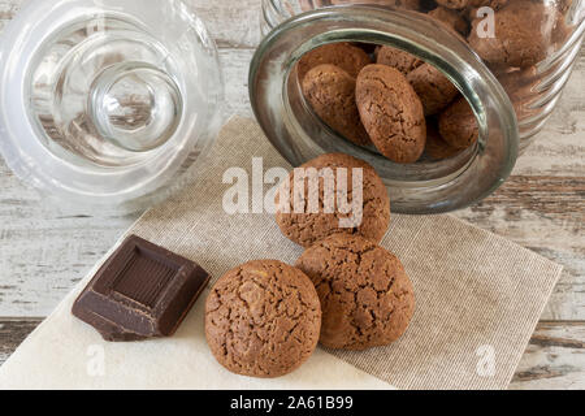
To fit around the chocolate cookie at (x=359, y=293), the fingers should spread 4.4 centimetres.
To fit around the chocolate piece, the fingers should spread 3.7 centimetres.
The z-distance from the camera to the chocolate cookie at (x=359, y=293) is 36.6 centimetres.
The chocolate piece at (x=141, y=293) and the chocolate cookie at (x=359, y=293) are 8.1 centimetres apart.
